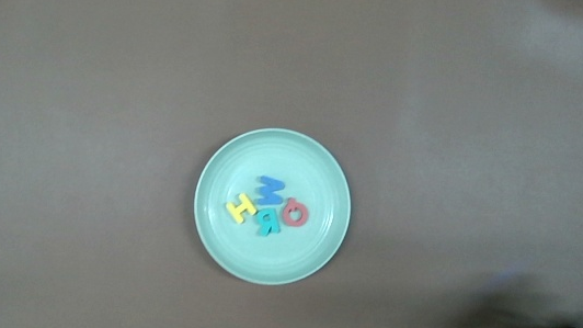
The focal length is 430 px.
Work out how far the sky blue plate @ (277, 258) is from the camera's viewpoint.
Around 0.566 m.

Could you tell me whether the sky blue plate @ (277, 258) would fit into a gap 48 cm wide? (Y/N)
Y.

